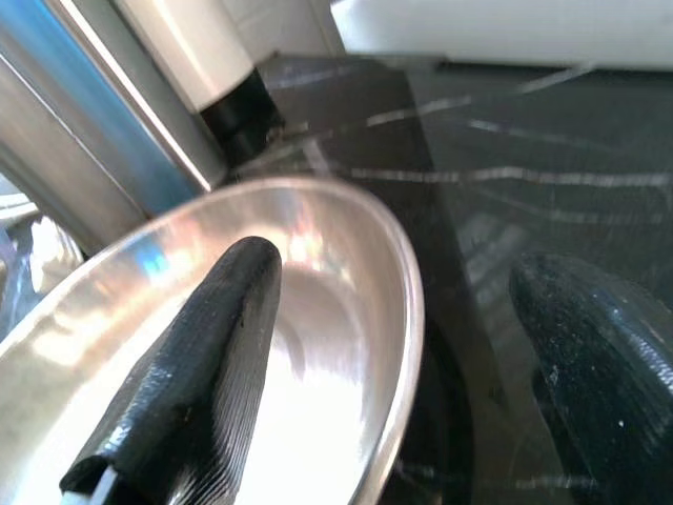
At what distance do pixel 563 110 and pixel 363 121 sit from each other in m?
0.12

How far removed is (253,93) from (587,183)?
30.6 cm

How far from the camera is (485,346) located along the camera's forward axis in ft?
0.42

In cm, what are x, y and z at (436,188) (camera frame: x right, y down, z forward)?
(4.7, -2.5, 19.4)

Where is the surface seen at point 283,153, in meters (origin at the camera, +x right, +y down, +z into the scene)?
(-0.036, -0.062, 0.289)

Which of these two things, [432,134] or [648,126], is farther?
[432,134]

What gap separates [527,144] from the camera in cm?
19.2

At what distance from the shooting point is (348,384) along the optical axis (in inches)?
5.32

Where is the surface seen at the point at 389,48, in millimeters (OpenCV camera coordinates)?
(50, -180, 391)

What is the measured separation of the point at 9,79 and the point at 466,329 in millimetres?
238

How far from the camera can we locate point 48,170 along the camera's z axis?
0.756 feet

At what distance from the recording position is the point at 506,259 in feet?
0.49

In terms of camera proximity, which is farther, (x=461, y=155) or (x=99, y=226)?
(x=99, y=226)

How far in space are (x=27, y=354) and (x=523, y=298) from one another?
197mm

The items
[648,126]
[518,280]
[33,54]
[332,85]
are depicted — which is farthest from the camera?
[332,85]

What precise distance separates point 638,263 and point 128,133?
0.802ft

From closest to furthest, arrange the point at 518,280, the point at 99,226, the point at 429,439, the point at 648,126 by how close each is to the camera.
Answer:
the point at 518,280 → the point at 429,439 → the point at 648,126 → the point at 99,226

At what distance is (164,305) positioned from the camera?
19.7 cm

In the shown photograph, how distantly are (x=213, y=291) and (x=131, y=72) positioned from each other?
204 millimetres

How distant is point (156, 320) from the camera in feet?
0.64

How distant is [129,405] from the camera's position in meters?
0.06

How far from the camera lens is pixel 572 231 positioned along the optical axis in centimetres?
14.6
